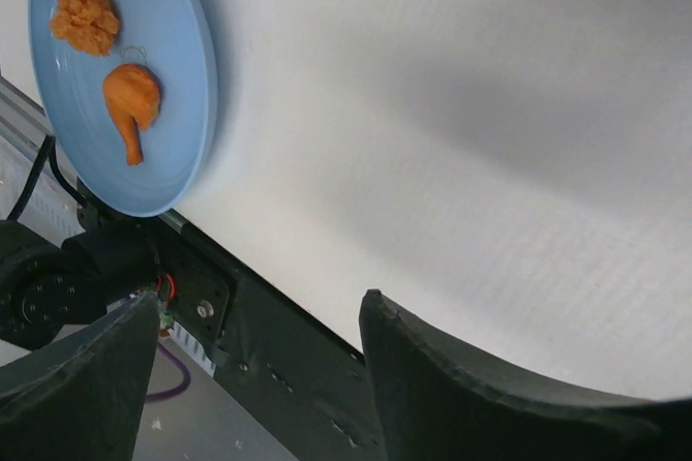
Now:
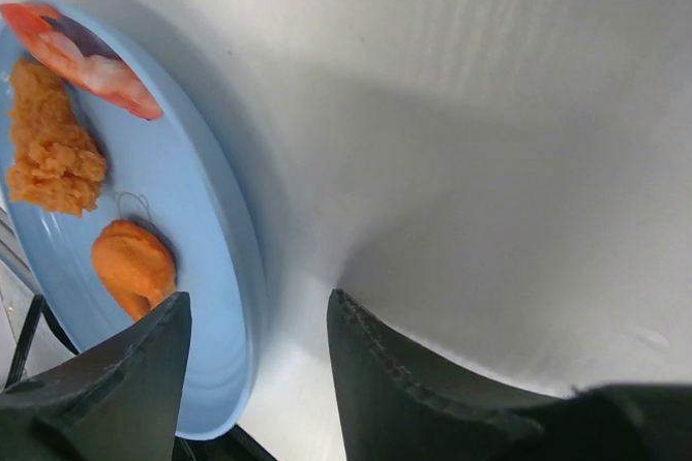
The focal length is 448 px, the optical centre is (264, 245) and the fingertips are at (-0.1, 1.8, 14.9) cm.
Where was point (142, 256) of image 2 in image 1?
[140, 84]
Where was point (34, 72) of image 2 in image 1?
out of view
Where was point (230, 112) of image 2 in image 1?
out of view
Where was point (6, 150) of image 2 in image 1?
[46, 6]
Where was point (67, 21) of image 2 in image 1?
out of view
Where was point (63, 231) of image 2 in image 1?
[80, 73]
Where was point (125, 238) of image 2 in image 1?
[129, 72]
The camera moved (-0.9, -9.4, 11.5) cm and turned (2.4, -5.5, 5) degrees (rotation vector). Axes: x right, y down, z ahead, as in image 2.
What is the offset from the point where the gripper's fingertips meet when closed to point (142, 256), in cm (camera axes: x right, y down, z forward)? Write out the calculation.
In image 1: (140, 84)
Lens distortion: small
Without the rotation = (140, 84) rotated by (-2.4, 5.5, -5) degrees = (174, 117)
Disparity in y = 117 − 256 = -139 px
Pixels from centre = 117 − 245 = -128 px
Depth = (focal length × move down − pixels from centre × move ahead) ÷ disparity = (448 × (-9.4) − (-128) × 11.5) ÷ (-139) = (-4211.2 − (-1472)) ÷ (-139) = -2739.2 ÷ (-139) = 19.7 cm
Right of the camera = (x − centre x) × depth ÷ focal length = (142 − 264) × 19.7 ÷ 448 = -5.4 cm
Down from the camera = (y − centre y) × depth ÷ focal length = (256 − 245) × 19.7 ÷ 448 = 0.5 cm
From the fingertips = (right, down, depth) − fingertips = (-5.4, 0.5, 19.7) − (-0.1, 1.8, 14.9) = (-5.3, -1.3, 4.8) cm
Between the fingers? no
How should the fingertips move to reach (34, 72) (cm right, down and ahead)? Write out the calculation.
In image 1: out of view, so can't triangulate
Depth by eye ≈ 19.4 cm
Right of the camera ≈ -10.1 cm
Down from the camera ≈ -7.6 cm
From the fingertips = (right, down, depth) − fingertips = (-10.1, -7.6, 19.4) − (-0.1, 1.8, 14.9) = (-10.0, -9.4, 4.5) cm
Between the fingers? no
